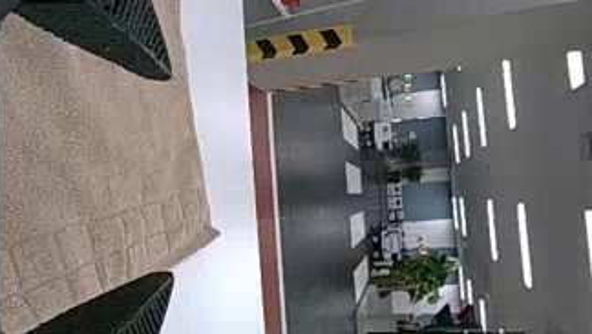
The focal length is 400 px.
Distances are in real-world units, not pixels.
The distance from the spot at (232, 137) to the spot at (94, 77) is 0.25 metres.
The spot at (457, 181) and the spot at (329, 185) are 3.56 metres apart.
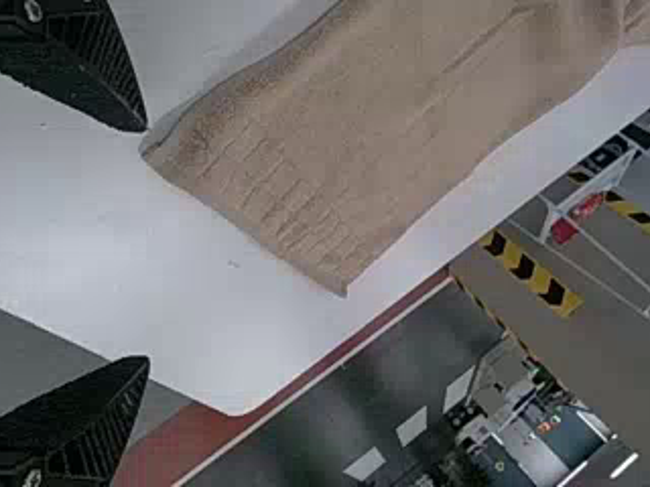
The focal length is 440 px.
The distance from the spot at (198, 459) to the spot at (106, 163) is 3.00 metres.
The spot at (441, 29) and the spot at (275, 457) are 4.00 metres apart.
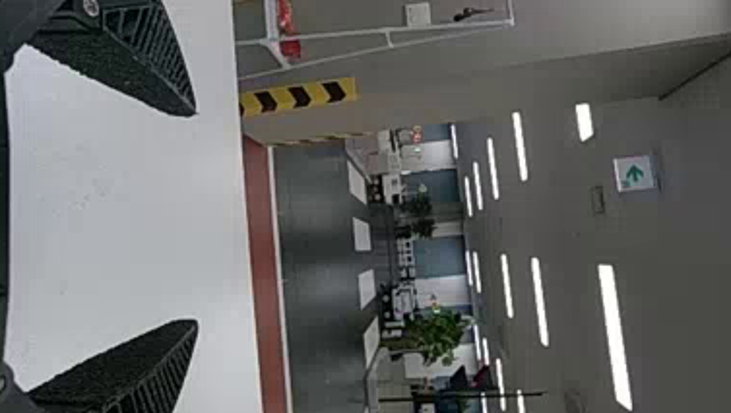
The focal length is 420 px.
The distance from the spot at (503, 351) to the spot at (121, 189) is 8.12 metres.
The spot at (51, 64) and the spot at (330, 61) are 2.05 metres apart.
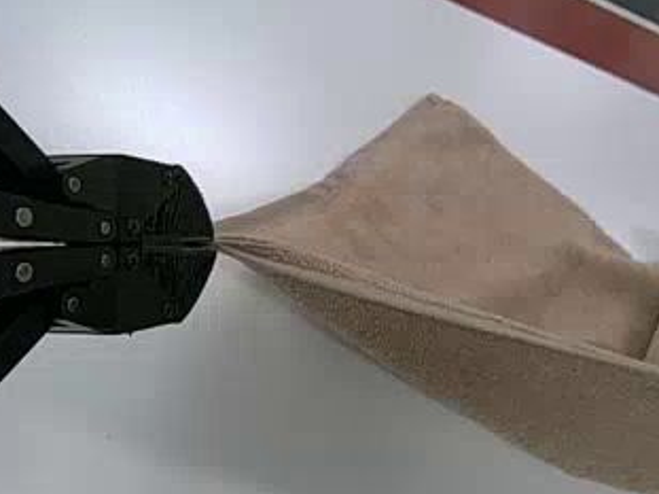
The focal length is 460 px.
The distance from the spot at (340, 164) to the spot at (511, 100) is 0.20 metres.
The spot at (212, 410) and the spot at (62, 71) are 0.26 metres apart.
